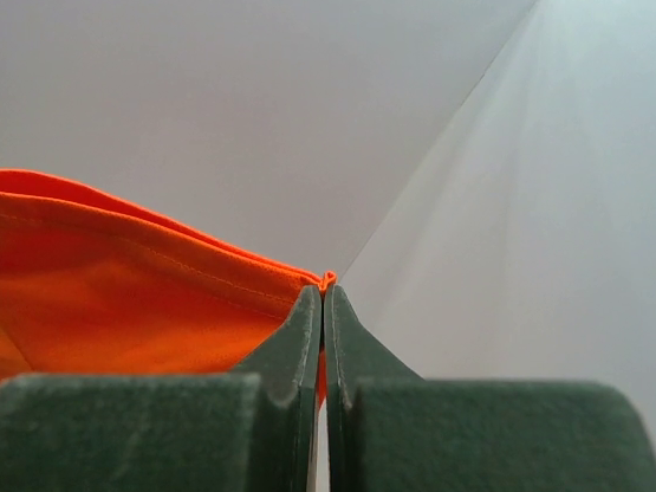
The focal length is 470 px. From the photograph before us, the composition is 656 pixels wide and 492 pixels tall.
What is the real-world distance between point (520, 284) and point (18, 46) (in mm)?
822

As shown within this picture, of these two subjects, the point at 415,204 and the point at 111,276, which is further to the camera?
the point at 415,204

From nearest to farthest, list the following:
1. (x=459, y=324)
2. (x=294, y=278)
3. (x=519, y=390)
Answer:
(x=519, y=390) < (x=294, y=278) < (x=459, y=324)

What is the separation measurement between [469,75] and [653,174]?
1.578 feet

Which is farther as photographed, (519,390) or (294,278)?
(294,278)

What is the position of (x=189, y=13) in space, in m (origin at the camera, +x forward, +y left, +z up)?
(0.732, 0.222, 0.372)

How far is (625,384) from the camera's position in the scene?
1.117 ft

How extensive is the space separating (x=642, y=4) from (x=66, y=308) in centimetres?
61.9

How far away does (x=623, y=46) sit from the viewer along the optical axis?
1.617 feet

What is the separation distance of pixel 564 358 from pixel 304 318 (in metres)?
0.37

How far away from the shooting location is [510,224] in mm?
545

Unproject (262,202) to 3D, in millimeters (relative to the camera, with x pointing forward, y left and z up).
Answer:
(890, 124, 83)

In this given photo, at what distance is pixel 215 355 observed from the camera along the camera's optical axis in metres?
0.16

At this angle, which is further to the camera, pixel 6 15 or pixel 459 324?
pixel 6 15

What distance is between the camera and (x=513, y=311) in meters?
0.48

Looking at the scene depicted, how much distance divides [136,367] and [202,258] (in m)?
0.05

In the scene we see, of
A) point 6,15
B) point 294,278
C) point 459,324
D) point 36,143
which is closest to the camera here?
point 294,278

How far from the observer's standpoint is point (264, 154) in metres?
0.85

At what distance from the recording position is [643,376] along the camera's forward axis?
0.33 m

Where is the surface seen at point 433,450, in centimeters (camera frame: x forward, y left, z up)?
(3.1, -0.7, -1.3)

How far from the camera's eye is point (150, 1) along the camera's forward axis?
0.72 m

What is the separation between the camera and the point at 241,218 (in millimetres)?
902

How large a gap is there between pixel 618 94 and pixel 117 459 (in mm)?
564
